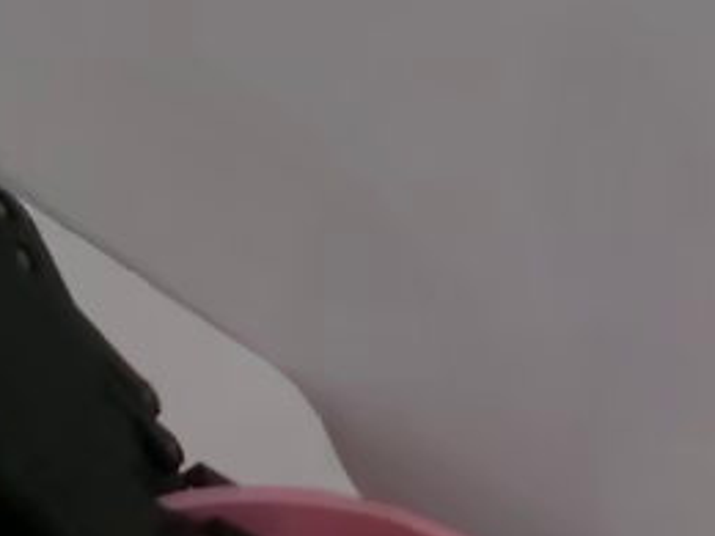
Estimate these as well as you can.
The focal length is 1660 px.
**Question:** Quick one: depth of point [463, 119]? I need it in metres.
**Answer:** approximately 0.444 m

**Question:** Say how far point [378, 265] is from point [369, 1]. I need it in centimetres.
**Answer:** approximately 8.0 cm

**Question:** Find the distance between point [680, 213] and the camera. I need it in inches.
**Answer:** approximately 16.2 in

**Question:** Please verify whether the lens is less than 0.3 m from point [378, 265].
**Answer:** no

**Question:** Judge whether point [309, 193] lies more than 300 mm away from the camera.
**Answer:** yes

